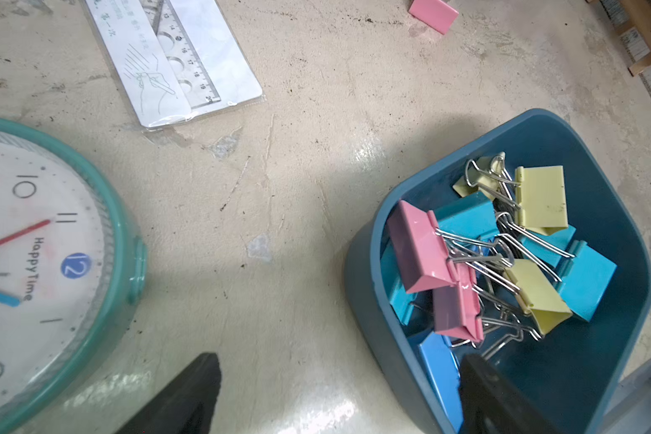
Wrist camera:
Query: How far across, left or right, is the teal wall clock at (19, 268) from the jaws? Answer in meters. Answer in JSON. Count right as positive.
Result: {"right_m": -0.124}
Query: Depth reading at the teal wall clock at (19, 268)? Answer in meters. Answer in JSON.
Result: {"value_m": 0.106}
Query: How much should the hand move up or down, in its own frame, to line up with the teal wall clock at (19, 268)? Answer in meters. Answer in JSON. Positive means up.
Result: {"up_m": 0.022}
